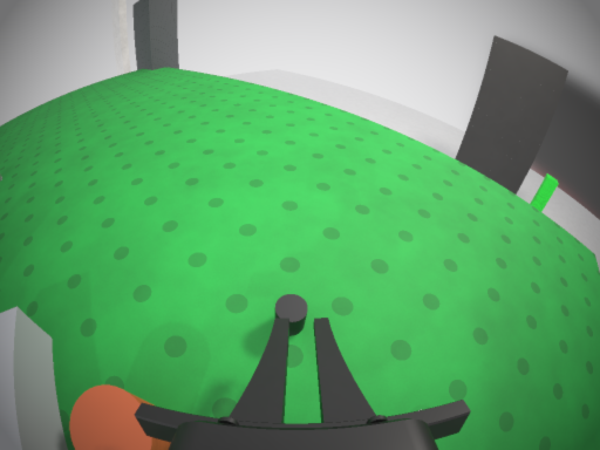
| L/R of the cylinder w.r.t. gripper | Left. |
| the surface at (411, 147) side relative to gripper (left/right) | Right. |
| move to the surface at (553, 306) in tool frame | 22.8 centimeters to the right, then 3.7 centimeters down, then 3.4 centimeters forward. |
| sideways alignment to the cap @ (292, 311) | 0.5 centimeters to the left. |
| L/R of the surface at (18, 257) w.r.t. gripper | Left. |
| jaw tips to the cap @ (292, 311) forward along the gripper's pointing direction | 1.7 centimeters. |
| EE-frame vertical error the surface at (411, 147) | 11.0 centimeters up. |
